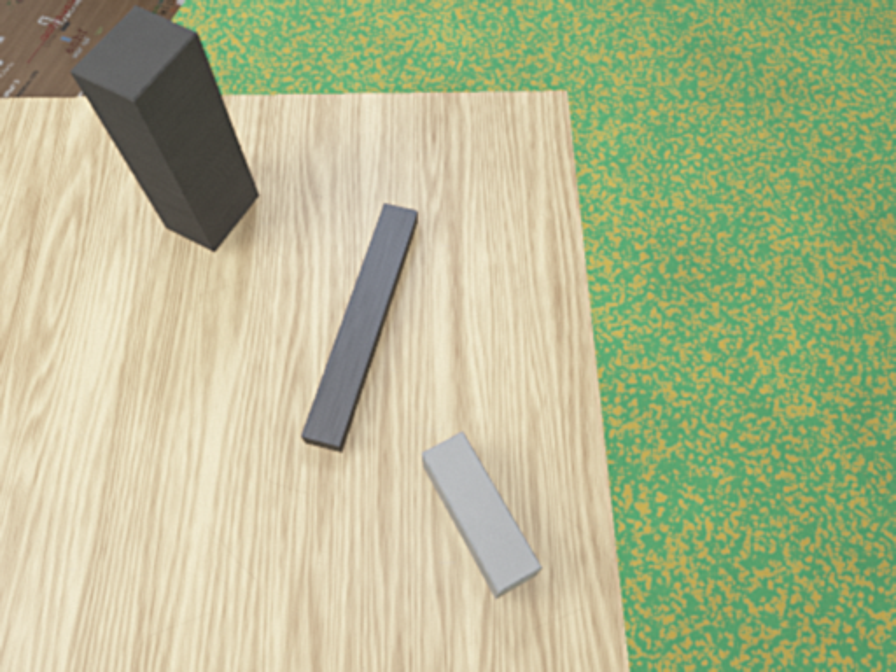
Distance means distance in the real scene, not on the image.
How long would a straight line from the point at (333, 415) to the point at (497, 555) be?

9.9 cm

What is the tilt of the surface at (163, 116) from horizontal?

90 degrees

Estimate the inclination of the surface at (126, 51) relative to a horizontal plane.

0 degrees

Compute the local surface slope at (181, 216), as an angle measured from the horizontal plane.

90 degrees

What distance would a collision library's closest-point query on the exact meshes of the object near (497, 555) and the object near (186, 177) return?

16.0 cm

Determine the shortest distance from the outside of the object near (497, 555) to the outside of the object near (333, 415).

3.8 cm

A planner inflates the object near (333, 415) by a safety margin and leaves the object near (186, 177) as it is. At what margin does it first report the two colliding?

7.0 cm

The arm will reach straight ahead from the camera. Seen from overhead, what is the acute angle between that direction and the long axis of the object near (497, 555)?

29 degrees

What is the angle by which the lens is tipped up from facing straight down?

25 degrees

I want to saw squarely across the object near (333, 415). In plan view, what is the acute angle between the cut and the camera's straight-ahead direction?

75 degrees

